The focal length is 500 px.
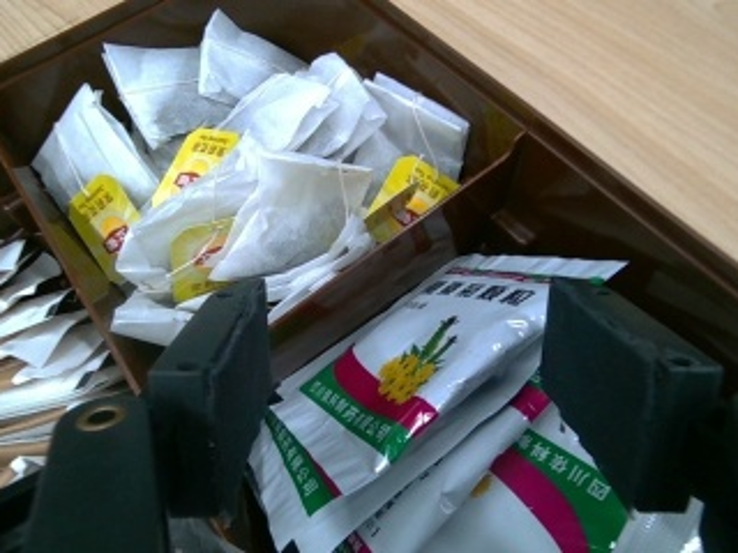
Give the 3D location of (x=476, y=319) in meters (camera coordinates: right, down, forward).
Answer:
(0.029, 0.011, 0.135)

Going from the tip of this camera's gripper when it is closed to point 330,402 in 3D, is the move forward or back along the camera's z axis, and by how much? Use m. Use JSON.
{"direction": "forward", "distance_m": 0.025}

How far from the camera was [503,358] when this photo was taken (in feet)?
0.399

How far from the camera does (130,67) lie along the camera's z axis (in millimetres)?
173

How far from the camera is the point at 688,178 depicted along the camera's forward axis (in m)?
0.202

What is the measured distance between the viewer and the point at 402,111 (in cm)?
16.4

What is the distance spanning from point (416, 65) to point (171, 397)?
138 millimetres

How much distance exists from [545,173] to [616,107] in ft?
0.345

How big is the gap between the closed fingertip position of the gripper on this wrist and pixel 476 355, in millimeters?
26

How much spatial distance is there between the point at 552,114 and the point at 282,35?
120 mm

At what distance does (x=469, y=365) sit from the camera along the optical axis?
4.88 inches

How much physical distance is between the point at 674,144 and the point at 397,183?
129mm

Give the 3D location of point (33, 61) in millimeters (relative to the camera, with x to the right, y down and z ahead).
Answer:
(-110, -71, 162)

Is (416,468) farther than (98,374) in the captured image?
No

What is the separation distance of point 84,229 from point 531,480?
157mm

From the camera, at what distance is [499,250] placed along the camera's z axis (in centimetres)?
17.7

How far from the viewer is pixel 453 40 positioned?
0.244 m

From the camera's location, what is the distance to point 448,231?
0.509ft

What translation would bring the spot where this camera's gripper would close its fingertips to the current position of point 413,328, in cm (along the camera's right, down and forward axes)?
(0.5, 0.9, 3.4)

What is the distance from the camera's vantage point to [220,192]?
14.3 cm

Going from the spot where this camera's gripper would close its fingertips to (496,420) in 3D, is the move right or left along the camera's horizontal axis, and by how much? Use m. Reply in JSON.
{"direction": "right", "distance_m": 0.022}

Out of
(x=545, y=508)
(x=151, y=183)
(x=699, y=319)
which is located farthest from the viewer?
(x=151, y=183)

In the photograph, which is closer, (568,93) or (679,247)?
(679,247)

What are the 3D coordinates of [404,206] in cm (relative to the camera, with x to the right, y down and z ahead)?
(1.1, -2.1, 15.1)

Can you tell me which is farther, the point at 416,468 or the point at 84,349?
the point at 84,349

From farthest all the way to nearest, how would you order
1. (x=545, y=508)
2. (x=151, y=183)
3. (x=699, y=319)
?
(x=151, y=183)
(x=699, y=319)
(x=545, y=508)

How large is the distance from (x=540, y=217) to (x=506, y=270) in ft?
0.068
